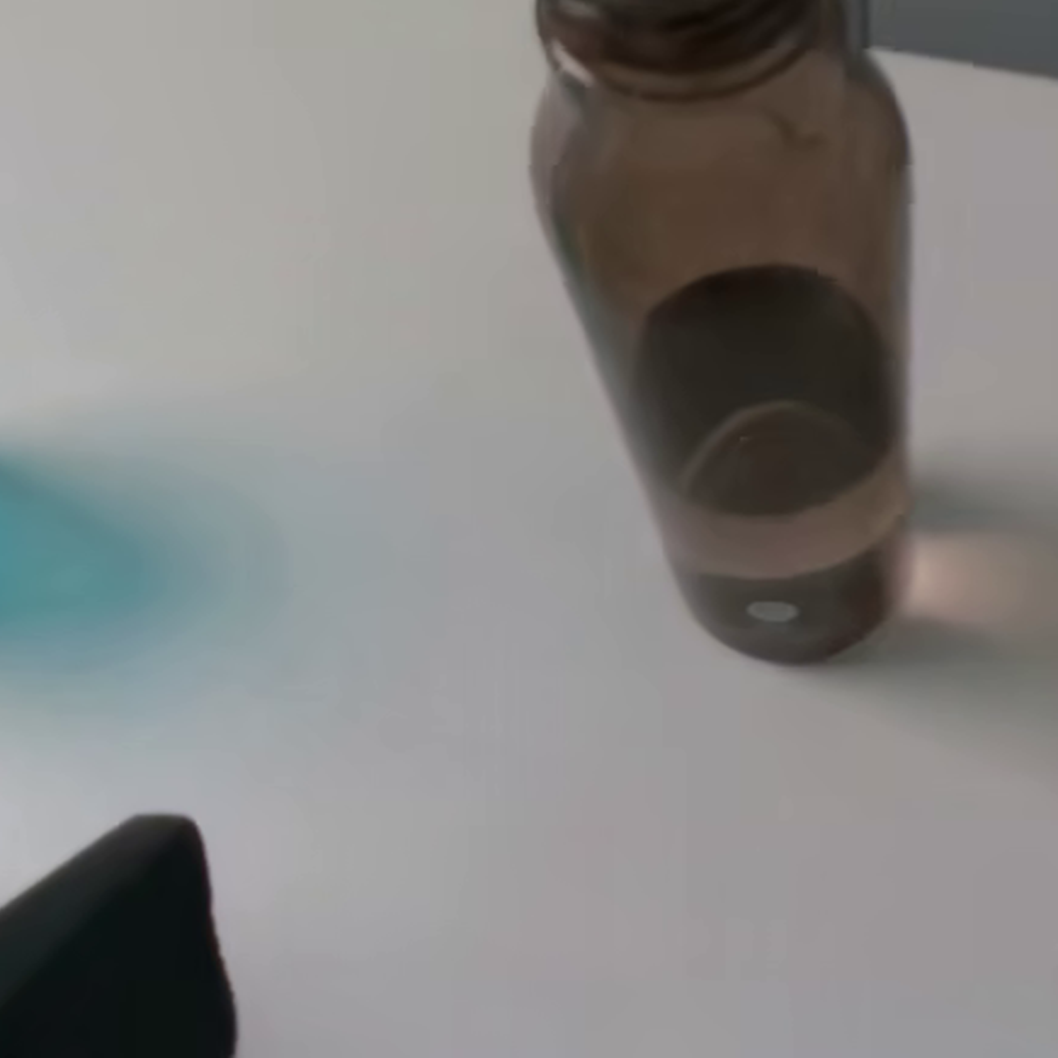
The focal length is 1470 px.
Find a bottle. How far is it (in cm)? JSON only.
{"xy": [726, 195], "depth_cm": 24.8}
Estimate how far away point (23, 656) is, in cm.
41.5
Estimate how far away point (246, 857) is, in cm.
37.9
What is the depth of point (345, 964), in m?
0.36
